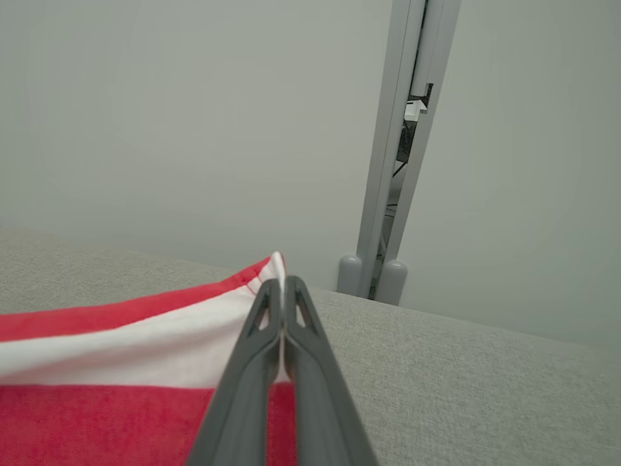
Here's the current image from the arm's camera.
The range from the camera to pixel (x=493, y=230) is 0.479 metres.
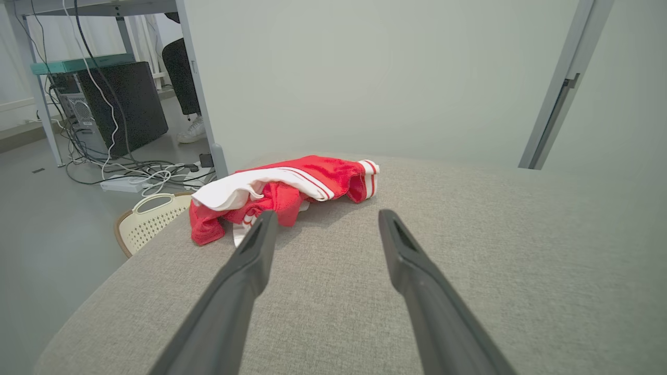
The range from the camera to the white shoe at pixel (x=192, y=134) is 1.594 metres.
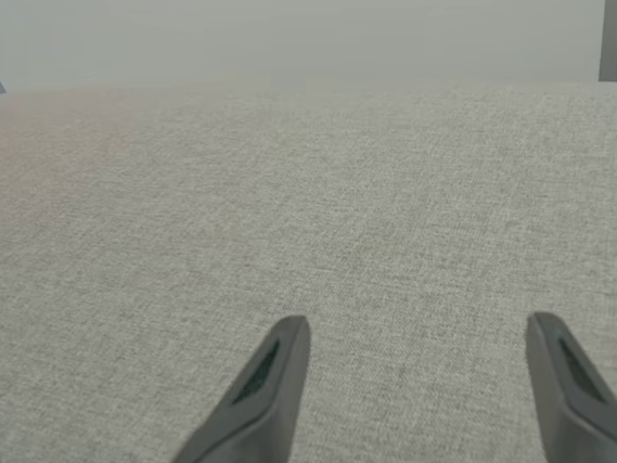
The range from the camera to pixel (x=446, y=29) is 0.610 metres.
